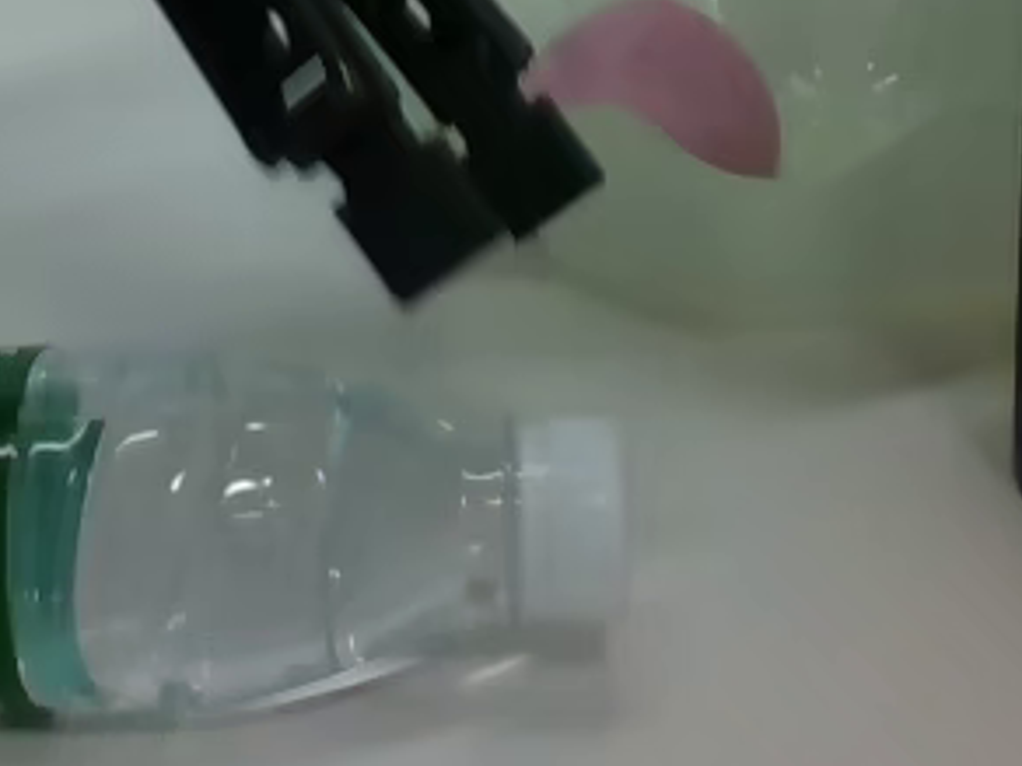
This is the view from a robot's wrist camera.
The estimated length of the white cap located at 568,456 is 3 cm.
In camera coordinates, the white cap located at 568,456 has a depth of 35 cm.
As the crow flies, the bottle located at 8,533 to the white cap located at 568,456 is 9 cm.
